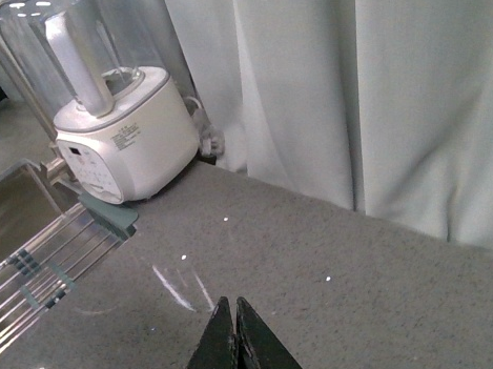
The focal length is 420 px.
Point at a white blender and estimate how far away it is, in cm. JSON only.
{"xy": [72, 28], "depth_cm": 58.1}
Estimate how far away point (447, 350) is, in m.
0.389
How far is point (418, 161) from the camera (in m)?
0.444
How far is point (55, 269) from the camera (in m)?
0.764
